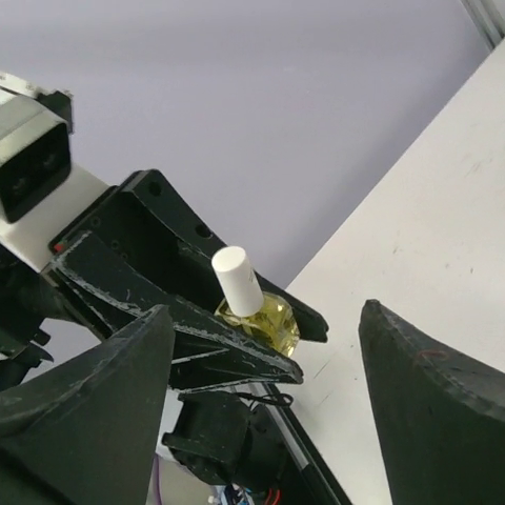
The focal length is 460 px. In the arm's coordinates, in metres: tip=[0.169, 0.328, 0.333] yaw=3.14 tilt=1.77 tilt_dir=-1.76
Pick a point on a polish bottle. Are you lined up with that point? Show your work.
Polish bottle: pixel (254, 310)
Going straight down, the gripper lands: right of the image
Error right in the image ≈ -0.030 m
Error up in the image ≈ 0.041 m
Image right, in the arm's axes = (cos(yaw), sin(yaw)) = (cos(3.14), sin(3.14)) = (-1.000, 0.002)
Image up, in the arm's axes = (-sin(yaw), cos(yaw)) = (-0.002, -1.000)
Move = error right · image right + error up · image up = -0.030 · (-1.000, 0.002) + 0.041 · (-0.002, -1.000) = (0.030, -0.041) m
New position = tip + move = (0.169, 0.328) + (0.030, -0.041) = (0.199, 0.287) m
Distance to move = √(0.030² + (-0.041)²) = 0.051 m
Lined up (within 0.02 m)? 0.051 ≥ 0.02, so no
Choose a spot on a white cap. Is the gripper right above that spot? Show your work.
White cap: pixel (233, 267)
Going straight down, the gripper lands: right of the image
Error right in the image ≈ -0.019 m
Error up in the image ≈ 0.039 m
Image right, in the arm's axes = (cos(yaw), sin(yaw)) = (cos(3.14), sin(3.14)) = (-1.000, 0.002)
Image up, in the arm's axes = (-sin(yaw), cos(yaw)) = (-0.002, -1.000)
Move = error right · image right + error up · image up = -0.019 · (-1.000, 0.002) + 0.039 · (-0.002, -1.000) = (0.019, -0.039) m
New position = tip + move = (0.169, 0.328) + (0.019, -0.039) = (0.188, 0.289) m
Distance to move = √(0.019² + (-0.039)²) = 0.043 m
Lined up (within 0.02 m)? 0.043 ≥ 0.02, so no
